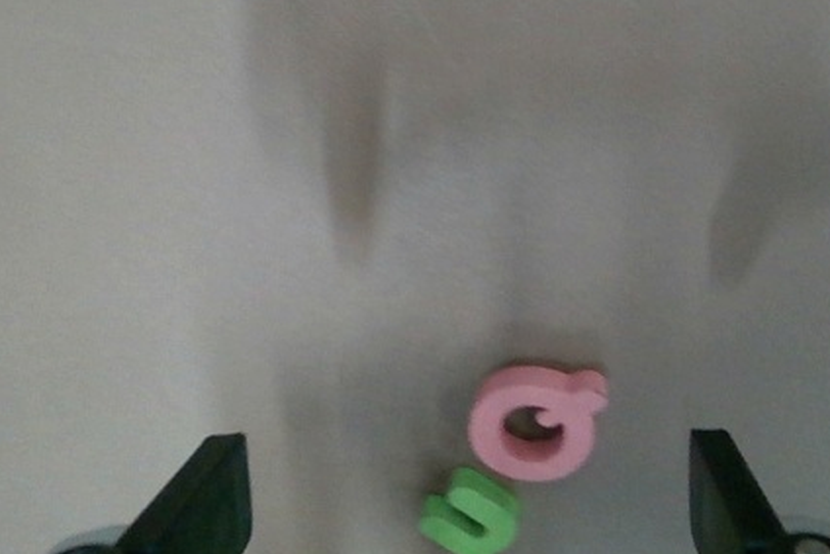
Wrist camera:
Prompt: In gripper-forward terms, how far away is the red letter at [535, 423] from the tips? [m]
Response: about 0.046 m

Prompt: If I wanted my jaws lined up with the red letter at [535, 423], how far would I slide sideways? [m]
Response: right 0.016 m

